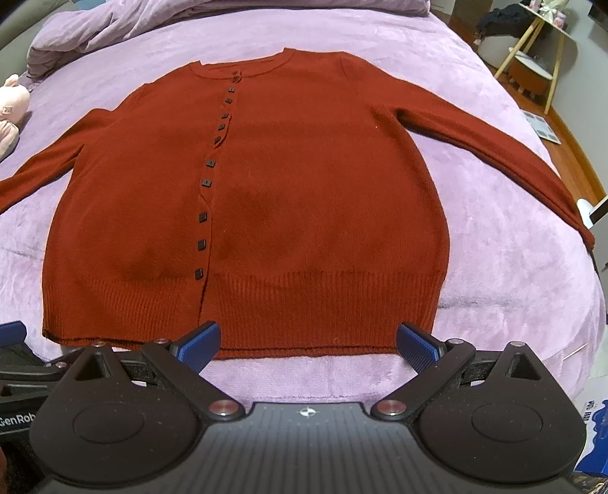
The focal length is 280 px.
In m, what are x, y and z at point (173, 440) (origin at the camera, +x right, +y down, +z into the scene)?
(-0.026, 0.036, 0.042)

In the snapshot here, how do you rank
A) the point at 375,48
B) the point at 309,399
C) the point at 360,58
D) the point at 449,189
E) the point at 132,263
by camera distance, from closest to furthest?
the point at 309,399 → the point at 132,263 → the point at 449,189 → the point at 360,58 → the point at 375,48

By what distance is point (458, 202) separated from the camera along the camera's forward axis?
274mm

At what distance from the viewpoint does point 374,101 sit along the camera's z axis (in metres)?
0.35

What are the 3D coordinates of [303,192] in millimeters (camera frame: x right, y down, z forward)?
(-5, -65, 278)

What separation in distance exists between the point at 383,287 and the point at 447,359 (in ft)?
0.54

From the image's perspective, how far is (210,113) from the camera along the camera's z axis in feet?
1.14

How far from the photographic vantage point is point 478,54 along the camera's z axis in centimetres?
152.1

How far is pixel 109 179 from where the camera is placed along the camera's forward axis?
0.949 ft

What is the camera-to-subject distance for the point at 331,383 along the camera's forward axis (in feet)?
0.74

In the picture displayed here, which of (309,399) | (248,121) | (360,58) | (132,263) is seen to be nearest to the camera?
(309,399)

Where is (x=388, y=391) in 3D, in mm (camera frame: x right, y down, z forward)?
(70, 117, 220)

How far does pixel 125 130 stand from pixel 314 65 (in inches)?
13.03

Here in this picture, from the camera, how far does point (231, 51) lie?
458 mm

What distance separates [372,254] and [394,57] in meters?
0.45

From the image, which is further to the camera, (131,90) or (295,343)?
(131,90)

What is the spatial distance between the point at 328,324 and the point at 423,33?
0.79m

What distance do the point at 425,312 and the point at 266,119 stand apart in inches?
11.65

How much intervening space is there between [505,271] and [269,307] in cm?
24.0

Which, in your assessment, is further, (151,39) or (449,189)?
(151,39)

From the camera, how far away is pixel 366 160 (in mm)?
298

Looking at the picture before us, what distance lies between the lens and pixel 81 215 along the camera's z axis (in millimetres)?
264
